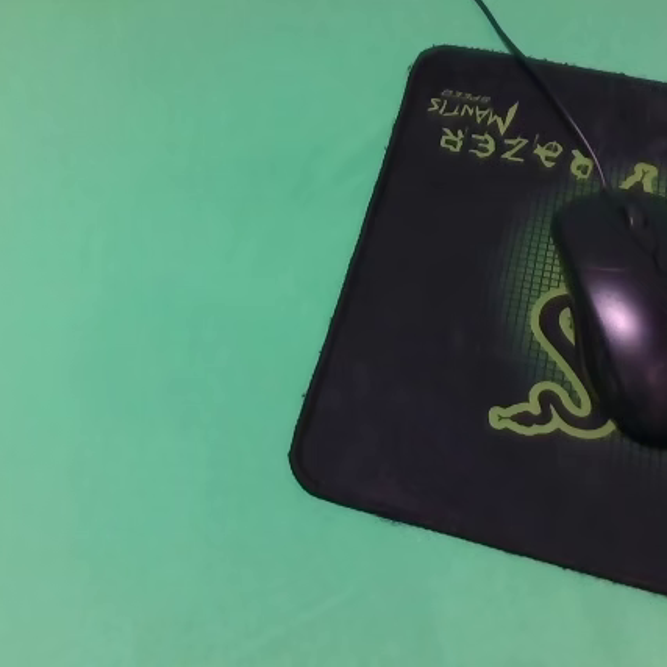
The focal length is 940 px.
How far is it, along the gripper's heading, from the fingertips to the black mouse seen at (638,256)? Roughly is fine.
About 25 centimetres.
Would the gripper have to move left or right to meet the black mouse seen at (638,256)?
Right.
